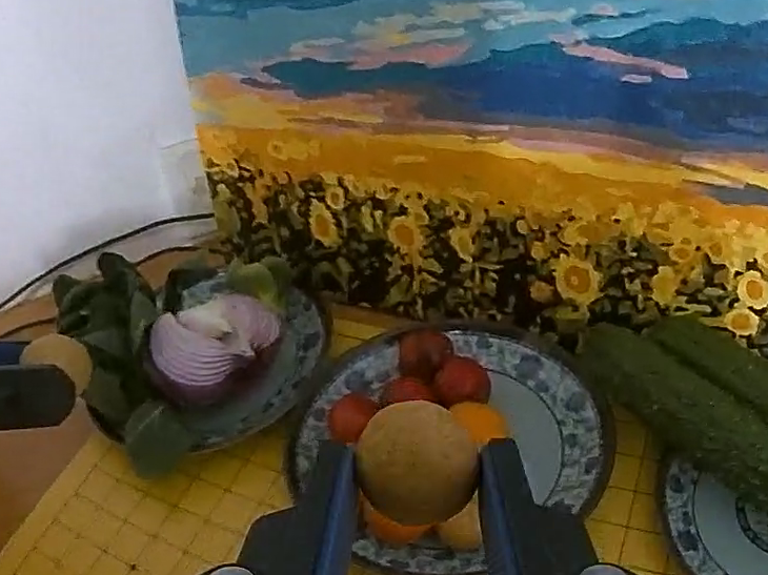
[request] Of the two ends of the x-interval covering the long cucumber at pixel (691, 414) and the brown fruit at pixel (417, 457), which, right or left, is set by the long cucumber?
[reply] Right
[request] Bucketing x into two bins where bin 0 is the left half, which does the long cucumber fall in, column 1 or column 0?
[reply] Column 1
